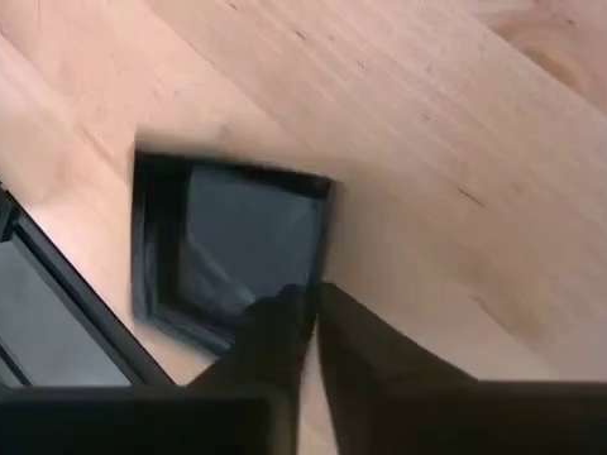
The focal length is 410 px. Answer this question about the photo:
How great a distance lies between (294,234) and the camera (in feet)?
0.37

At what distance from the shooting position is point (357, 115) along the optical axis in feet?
0.34

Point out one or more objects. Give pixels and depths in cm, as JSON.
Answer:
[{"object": "black frame rail", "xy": [61, 273], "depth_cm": 16.4}, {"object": "square black plate", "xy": [232, 247], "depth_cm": 12.1}]

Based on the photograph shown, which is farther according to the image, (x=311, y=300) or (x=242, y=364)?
(x=311, y=300)

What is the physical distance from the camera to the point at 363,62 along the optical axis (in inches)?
3.95

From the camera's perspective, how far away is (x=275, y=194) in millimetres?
114

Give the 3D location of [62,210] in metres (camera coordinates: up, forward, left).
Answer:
(0.007, 0.155, 0.095)

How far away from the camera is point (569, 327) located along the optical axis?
9.6 cm

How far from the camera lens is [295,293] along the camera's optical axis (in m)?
0.10

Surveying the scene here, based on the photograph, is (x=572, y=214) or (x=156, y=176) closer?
(x=572, y=214)

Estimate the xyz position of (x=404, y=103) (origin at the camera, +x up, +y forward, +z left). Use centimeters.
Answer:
(2.9, 9.9, -2.3)

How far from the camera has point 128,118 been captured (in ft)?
0.43

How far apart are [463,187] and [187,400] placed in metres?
0.08

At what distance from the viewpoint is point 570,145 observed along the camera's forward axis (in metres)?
0.09

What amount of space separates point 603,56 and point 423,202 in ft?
0.14

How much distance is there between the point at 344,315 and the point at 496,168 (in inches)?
1.86

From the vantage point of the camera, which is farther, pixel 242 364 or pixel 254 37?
pixel 254 37

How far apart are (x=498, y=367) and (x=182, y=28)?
0.12 m
